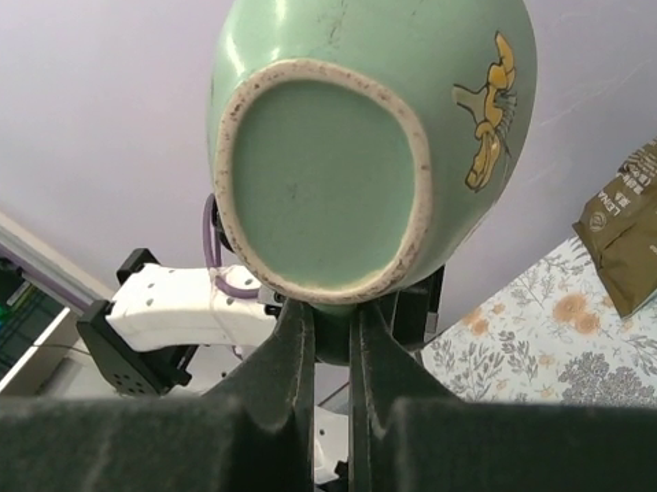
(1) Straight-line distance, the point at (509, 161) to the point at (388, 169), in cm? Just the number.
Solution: 3.1
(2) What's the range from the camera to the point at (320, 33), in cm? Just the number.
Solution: 9.2
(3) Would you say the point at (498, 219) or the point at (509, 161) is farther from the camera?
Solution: point at (498, 219)
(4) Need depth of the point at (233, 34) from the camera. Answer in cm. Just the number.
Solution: 10.5
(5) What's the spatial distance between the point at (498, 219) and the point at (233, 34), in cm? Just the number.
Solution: 74.9
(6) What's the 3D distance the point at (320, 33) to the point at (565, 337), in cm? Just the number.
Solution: 64.7
